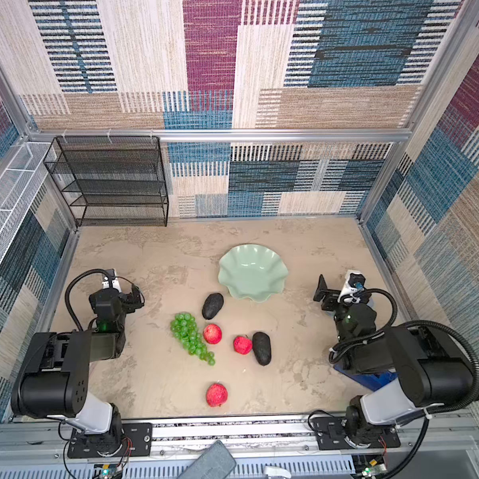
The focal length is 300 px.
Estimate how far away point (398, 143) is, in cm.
99.0
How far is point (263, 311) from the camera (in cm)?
96.8
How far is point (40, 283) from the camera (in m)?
1.032
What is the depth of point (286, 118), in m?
0.949
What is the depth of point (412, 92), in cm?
89.2
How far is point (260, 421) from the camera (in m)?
0.788
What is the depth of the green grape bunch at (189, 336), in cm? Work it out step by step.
Actual size ≈ 14.7 cm
Edge pixels: (177, 314), (201, 358)
Apparent size = √((201 − 177)² + (358 − 314)²) = 50 px
Distance from the camera = focal length × actual size / apparent size = 300 × 14.7 / 50 = 88.2 cm
